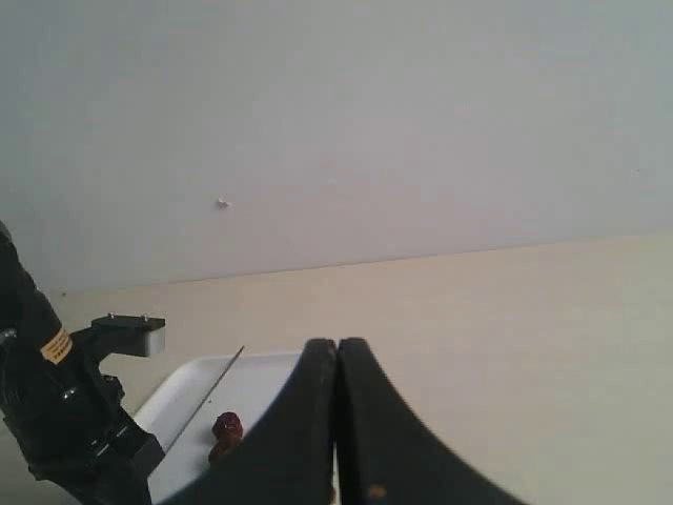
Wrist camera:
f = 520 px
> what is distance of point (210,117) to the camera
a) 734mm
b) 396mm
a) 734mm
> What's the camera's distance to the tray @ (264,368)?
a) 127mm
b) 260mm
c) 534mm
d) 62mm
c) 534mm
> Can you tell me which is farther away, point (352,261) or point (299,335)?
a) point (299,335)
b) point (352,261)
b) point (352,261)
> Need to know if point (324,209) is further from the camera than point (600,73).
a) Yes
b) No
a) Yes
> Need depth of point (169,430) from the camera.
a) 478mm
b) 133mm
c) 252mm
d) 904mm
a) 478mm
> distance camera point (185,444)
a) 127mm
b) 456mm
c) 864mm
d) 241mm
b) 456mm
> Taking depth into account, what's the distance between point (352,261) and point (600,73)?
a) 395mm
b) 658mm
a) 395mm
